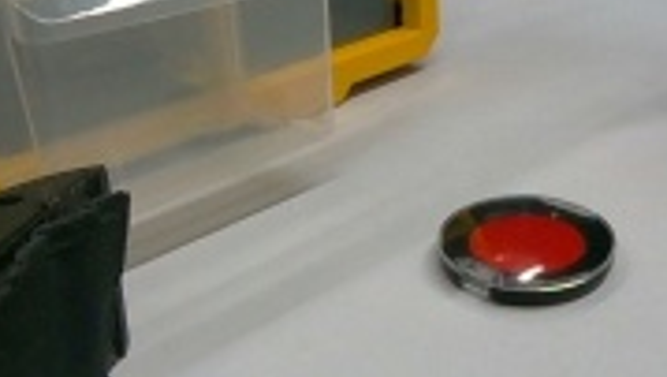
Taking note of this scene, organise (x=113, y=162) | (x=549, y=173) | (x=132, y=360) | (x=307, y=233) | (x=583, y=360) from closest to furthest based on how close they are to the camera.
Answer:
1. (x=583, y=360)
2. (x=132, y=360)
3. (x=113, y=162)
4. (x=307, y=233)
5. (x=549, y=173)

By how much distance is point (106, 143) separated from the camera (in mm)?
272

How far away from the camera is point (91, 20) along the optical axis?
9.58 inches

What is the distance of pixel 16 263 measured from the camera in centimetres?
7.7

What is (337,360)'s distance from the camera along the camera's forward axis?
0.794 ft

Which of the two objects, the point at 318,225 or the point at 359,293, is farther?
the point at 318,225

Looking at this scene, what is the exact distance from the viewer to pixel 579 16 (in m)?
0.538

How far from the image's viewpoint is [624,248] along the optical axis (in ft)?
0.919

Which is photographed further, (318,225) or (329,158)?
(329,158)

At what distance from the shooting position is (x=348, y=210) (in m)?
0.323

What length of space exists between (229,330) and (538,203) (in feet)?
0.393

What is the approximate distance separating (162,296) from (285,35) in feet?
0.333

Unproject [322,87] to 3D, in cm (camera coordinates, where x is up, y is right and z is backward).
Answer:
(4.0, -0.3, -32.4)

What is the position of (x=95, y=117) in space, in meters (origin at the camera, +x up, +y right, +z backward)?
(0.022, -0.073, -0.266)

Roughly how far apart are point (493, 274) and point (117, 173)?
0.421ft

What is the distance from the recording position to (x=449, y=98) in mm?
420

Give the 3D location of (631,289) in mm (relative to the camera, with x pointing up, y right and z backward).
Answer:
(-33, 98, -257)

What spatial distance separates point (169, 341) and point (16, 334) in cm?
19.0

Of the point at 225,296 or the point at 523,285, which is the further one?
the point at 225,296

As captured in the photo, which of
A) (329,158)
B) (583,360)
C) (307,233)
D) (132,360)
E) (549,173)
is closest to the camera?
(583,360)

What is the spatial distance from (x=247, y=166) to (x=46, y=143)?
7.8 centimetres

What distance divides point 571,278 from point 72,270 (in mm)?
200

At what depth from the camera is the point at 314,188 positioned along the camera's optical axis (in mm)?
343
